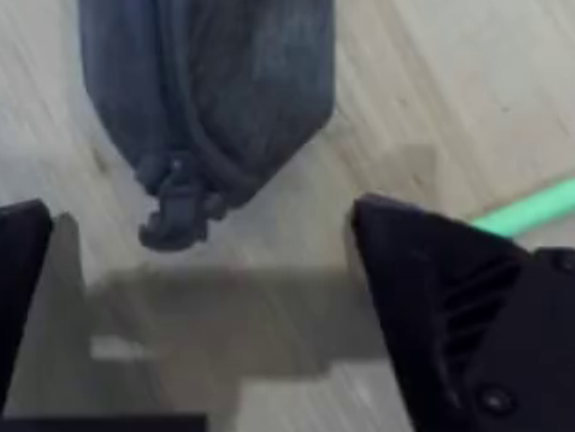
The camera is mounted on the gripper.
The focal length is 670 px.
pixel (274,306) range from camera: 0.237 m
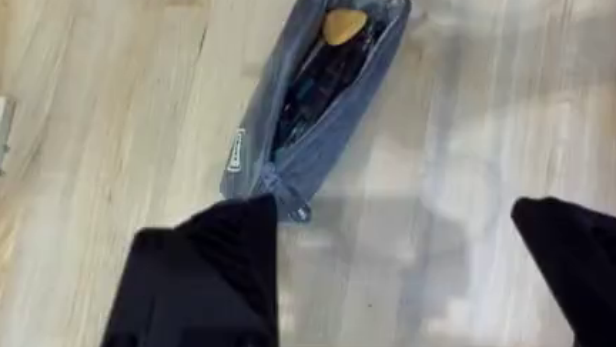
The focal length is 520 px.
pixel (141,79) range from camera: 0.504 m
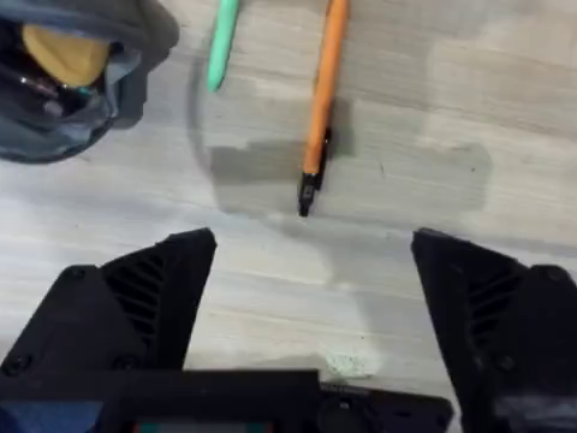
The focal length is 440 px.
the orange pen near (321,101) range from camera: 0.279 m
